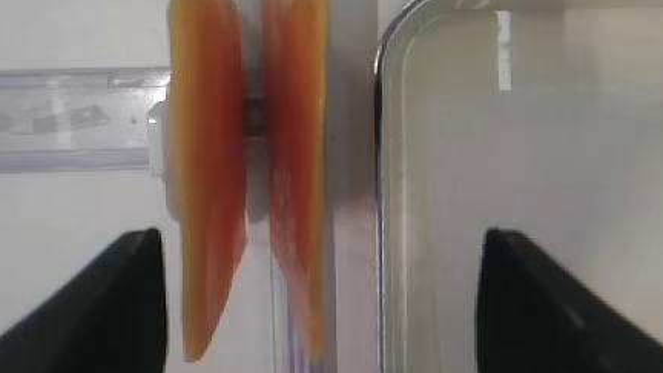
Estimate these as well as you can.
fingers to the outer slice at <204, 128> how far 0.058 m
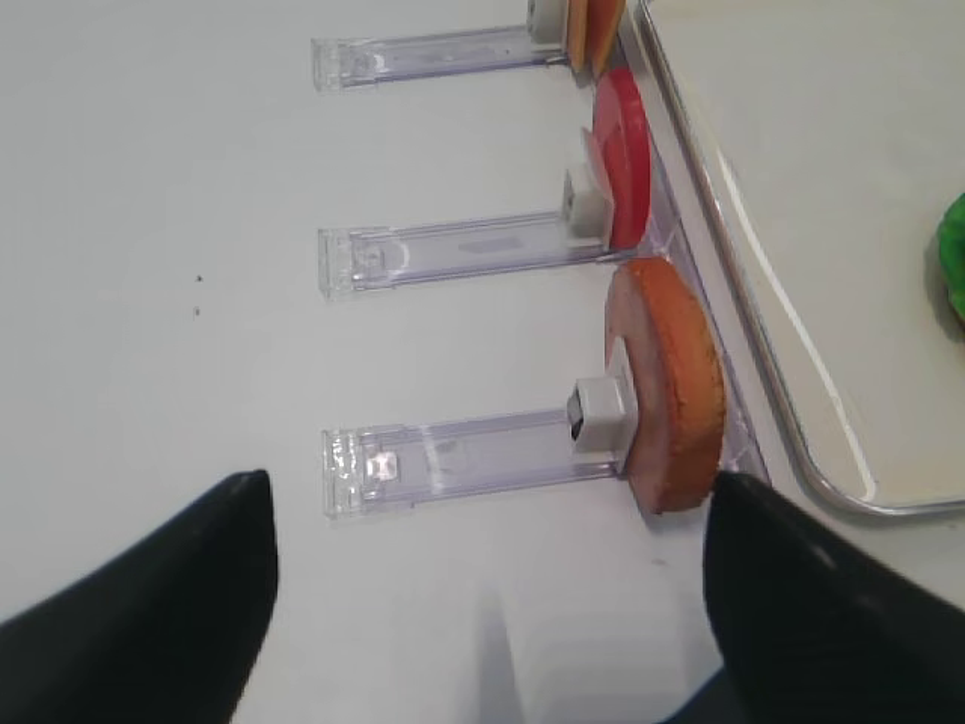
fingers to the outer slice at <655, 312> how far 0.144 m
